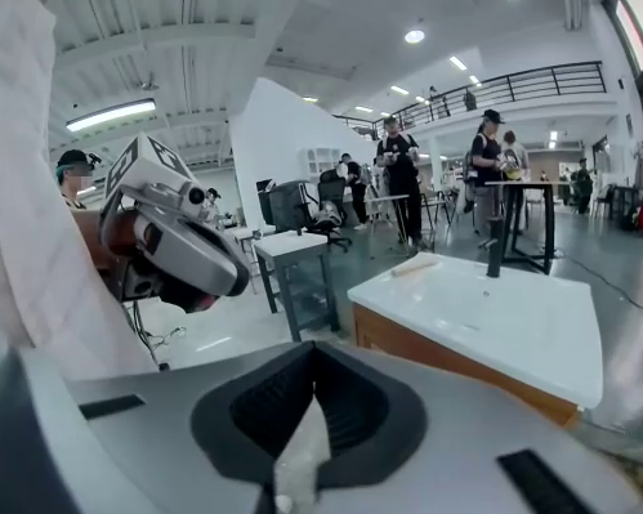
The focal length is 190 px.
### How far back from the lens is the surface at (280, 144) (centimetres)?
322.4cm

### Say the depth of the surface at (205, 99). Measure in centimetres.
206.5cm

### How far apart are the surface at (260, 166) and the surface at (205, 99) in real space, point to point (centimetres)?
136.5cm

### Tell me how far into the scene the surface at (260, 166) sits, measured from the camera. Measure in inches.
117.5in

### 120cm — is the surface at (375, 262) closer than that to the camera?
no

